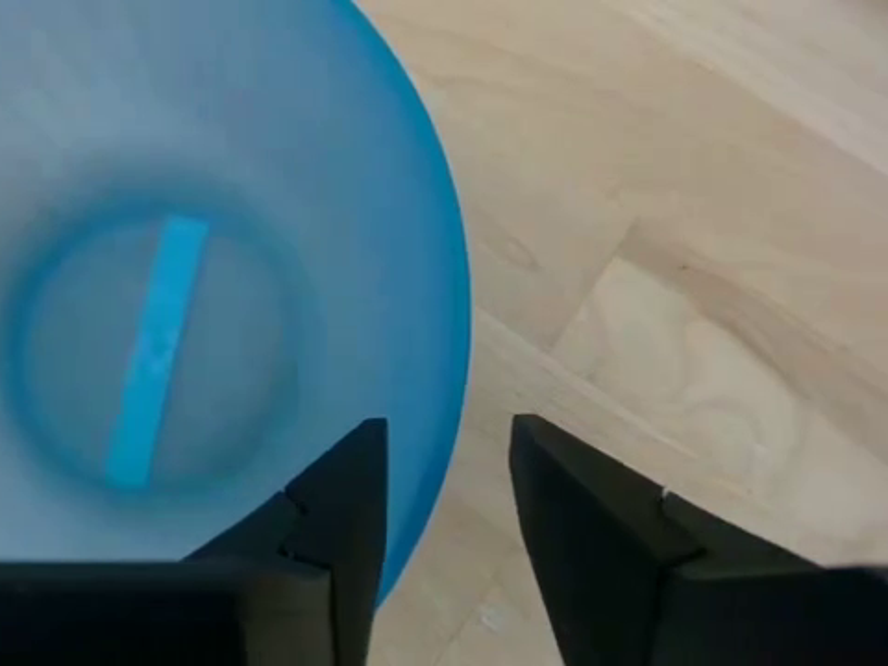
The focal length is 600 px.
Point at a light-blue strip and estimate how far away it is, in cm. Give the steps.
Position in the image: (156, 352)
Edge pixels: (124, 486), (188, 216)
Span in pixels = √((188 − 124)² + (486 − 216)²) = 277 px
Real span ≈ 7.6 cm
Distance from the camera = focal length × real span ÷ span in pixels = 600 × 7.6 ÷ 277 = 16.5 cm
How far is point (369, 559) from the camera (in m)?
0.078
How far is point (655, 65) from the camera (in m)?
0.170
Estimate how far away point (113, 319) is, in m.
0.165
